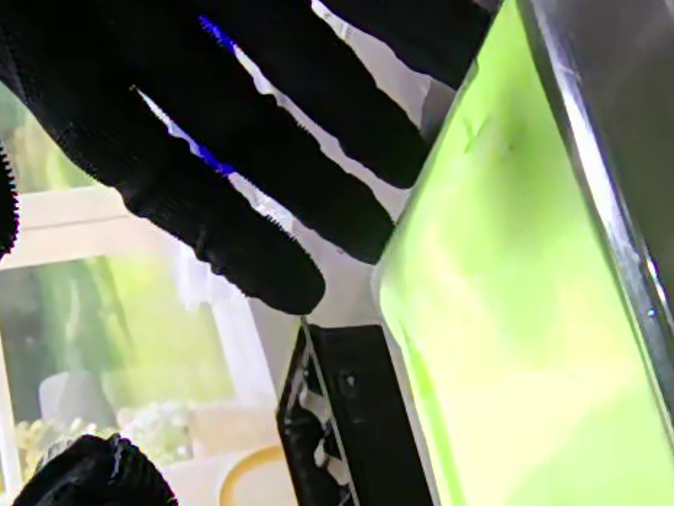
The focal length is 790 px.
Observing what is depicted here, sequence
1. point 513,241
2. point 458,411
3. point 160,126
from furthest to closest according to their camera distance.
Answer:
point 160,126
point 458,411
point 513,241

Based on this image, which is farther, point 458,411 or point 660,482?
point 458,411

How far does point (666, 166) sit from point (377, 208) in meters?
0.140

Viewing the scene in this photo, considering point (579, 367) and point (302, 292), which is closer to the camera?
point (579, 367)

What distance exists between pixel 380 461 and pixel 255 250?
0.109 m

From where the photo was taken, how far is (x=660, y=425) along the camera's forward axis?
10.5cm

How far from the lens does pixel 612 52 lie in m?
0.121

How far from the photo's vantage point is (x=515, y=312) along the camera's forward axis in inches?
5.63

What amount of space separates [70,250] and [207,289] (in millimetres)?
121

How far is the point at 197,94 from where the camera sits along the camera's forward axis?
0.721 ft

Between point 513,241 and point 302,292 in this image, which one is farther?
point 302,292

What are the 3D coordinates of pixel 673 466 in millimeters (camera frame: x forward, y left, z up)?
(103, -46, -29)

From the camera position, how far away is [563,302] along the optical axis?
0.418 ft

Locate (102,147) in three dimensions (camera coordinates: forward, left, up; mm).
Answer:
(208, 58, 25)

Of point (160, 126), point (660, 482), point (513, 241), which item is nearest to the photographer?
point (660, 482)

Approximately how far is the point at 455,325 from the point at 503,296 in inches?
1.04

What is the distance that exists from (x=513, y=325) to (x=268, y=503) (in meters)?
0.509

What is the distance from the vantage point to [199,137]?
229 mm

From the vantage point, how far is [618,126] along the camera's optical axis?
0.388 feet

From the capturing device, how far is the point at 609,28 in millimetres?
121

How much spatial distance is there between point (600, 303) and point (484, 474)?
0.057 metres

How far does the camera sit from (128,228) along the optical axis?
73.1cm

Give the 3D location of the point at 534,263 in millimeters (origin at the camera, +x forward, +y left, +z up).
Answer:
(136, -34, -2)
